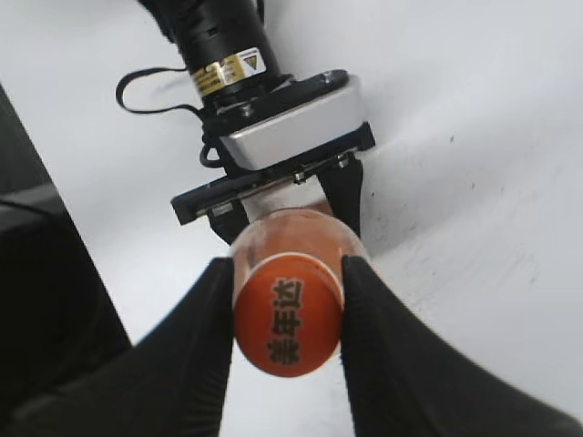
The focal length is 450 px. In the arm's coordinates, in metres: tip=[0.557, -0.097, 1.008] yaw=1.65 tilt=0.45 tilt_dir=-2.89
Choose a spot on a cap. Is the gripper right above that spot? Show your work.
Cap: at (287, 313)
Going straight down, the gripper lands at: (289, 295)
Error right in the image: about 0.001 m
Error up in the image: about -0.002 m
Image right, in the arm's axes = (cos(yaw), sin(yaw)) = (cos(1.65), sin(1.65)) = (-0.079, 0.997)
Image up, in the arm's axes = (-sin(yaw), cos(yaw)) = (-0.997, -0.079)
Move = error right * image right + error up * image up = 0.001 * (-0.079, 0.997) + (-0.002) * (-0.997, -0.079) = (0.002, 0.001) m
Goal = tip + move = (0.557, -0.097) + (0.002, 0.001) = (0.559, -0.096) m
Length of the move = sqrt(0.002^2 + 0.001^2) = 0.002 m
Lined up (within 0.02 m)? 0.002 < 0.02, so yes
